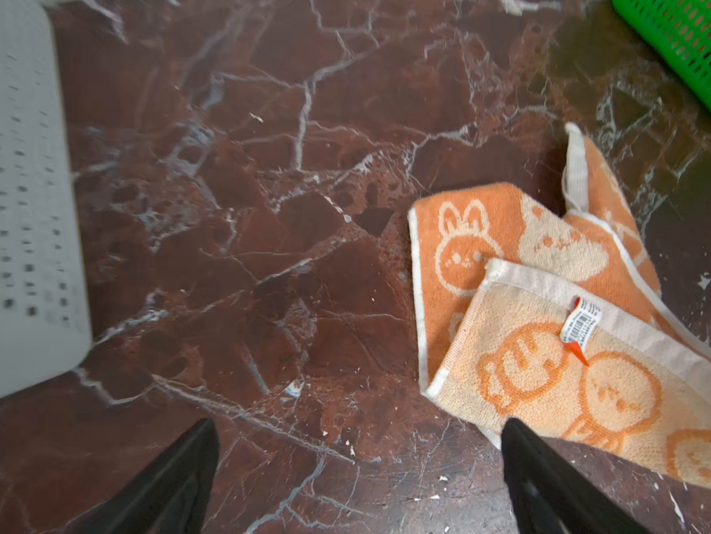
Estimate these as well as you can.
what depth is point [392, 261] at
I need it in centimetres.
Approx. 22.8 cm
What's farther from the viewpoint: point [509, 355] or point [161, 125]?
Point [161, 125]
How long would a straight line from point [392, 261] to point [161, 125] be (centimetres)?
Approx. 21.2 cm
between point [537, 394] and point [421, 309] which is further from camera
Point [421, 309]
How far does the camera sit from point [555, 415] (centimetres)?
Approx. 17.9 cm
